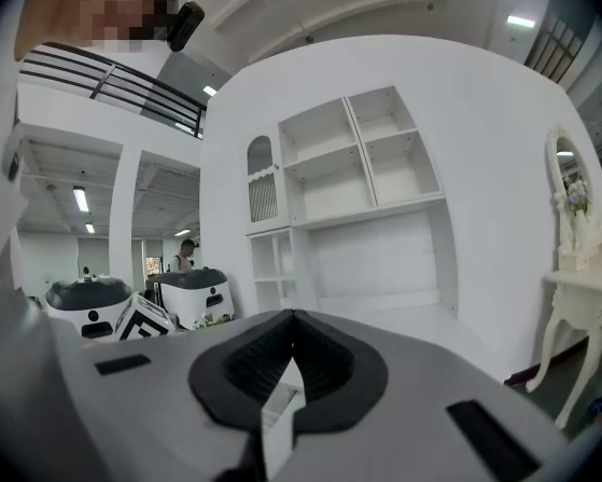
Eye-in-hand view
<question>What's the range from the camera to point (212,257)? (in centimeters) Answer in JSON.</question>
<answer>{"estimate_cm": 163.4}</answer>
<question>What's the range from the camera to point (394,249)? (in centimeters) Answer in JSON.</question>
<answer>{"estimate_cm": 83.1}</answer>
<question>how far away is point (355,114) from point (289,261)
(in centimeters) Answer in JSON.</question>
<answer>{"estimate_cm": 105.3}</answer>
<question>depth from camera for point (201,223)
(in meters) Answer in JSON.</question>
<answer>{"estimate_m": 1.773}</answer>
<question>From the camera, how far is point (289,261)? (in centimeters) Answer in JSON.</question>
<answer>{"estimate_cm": 115.7}</answer>
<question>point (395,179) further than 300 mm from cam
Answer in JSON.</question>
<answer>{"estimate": true}</answer>
